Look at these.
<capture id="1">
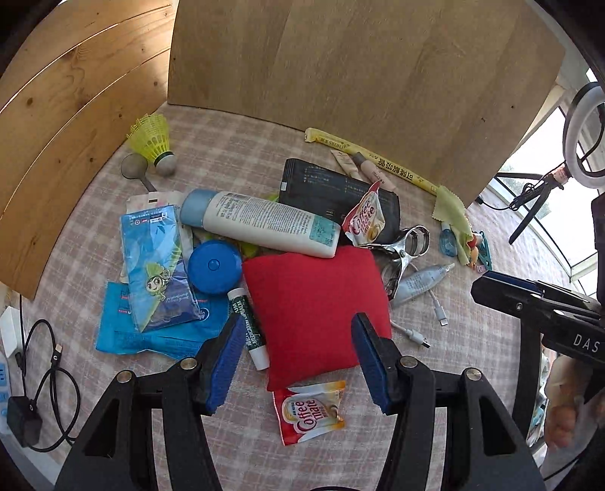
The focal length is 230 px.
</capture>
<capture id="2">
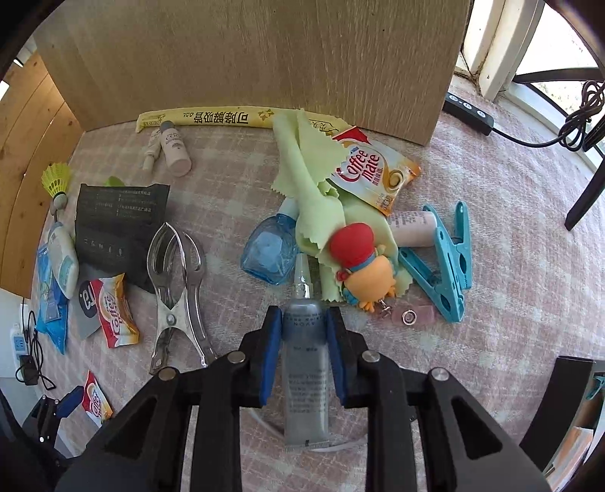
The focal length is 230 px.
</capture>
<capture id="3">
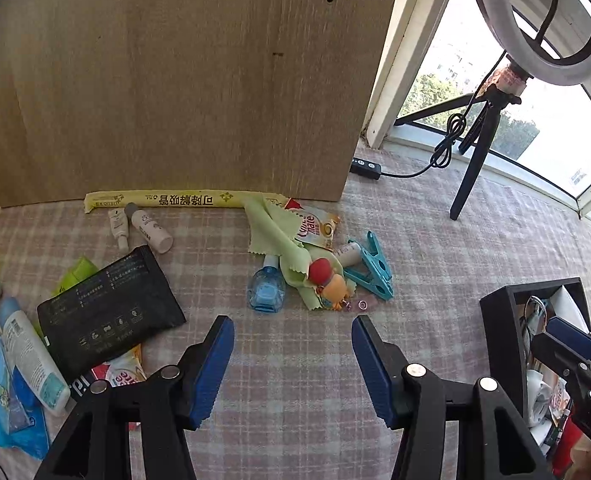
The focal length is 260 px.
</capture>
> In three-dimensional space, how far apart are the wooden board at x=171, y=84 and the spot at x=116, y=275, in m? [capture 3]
0.165
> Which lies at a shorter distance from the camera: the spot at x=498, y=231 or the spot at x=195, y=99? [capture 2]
spot at x=498, y=231
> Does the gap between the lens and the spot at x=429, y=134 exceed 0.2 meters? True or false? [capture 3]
True.
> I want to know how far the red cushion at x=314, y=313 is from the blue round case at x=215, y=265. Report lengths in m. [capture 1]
0.090
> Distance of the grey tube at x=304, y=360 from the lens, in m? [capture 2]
0.111
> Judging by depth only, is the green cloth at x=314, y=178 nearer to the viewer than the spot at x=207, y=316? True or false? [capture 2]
True.
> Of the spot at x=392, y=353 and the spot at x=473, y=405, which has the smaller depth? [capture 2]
spot at x=473, y=405
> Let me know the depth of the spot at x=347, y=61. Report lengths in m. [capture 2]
0.103
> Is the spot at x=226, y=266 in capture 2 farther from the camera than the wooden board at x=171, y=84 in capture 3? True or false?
False.
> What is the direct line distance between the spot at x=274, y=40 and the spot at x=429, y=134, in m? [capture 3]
0.322
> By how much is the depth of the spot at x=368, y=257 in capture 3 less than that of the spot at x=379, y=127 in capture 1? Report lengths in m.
0.042
